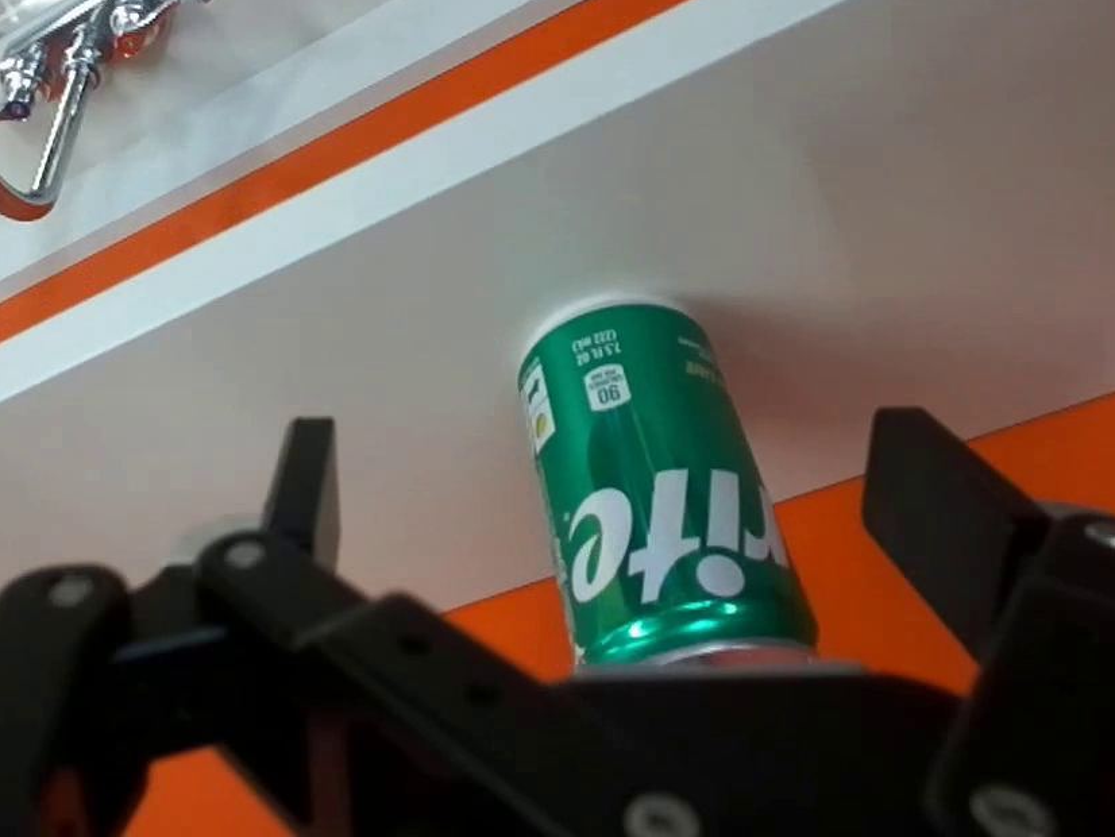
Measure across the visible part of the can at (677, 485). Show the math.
Actual size ≈ 5.2 cm
Edge pixels: (550, 515), (756, 467)
Size in the image = √((756 − 550)² + (515 − 467)²) = 212 px
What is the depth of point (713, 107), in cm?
23.0
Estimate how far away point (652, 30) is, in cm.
23.6
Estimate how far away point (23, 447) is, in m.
0.298
